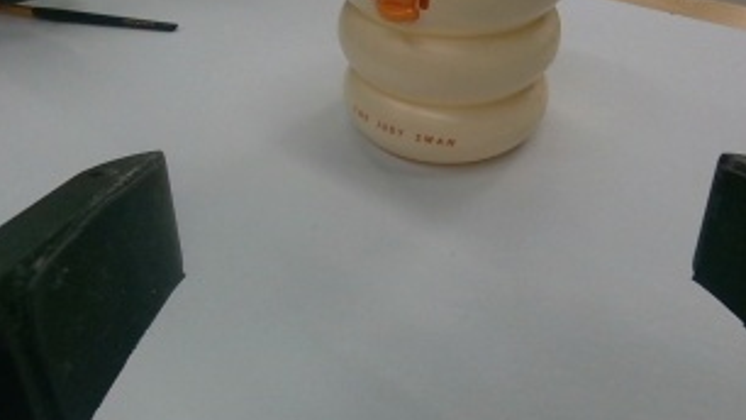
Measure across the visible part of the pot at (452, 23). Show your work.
True size ≈ 9.8 cm
Edge pixels: (337, 30), (559, 30)
Size in the image = 559 − 337 = 222 px
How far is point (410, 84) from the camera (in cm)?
22.1
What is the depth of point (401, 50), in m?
0.215
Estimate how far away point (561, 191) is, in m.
0.238
